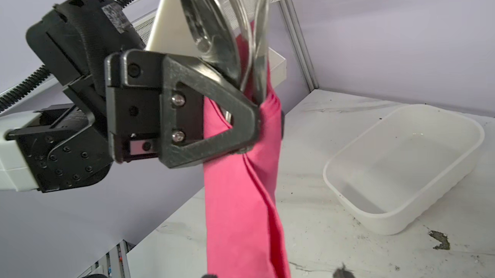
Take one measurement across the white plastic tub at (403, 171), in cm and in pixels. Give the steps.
Actual span ≈ 17.4 cm
Opposite edges: (376, 123), (440, 198)
Span in pixels = √((440 - 376)² + (198 - 123)²) = 99 px
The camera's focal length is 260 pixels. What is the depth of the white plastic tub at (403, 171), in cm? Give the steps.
Depth = focal length × actual span / span in pixels = 260 × 17.4 / 99 = 45.7 cm
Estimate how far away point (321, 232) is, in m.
0.46
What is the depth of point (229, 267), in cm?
14.6
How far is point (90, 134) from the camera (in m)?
0.22
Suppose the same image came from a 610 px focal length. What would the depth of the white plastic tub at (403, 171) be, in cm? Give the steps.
Depth = focal length × actual span / span in pixels = 610 × 17.4 / 99 = 107.2 cm
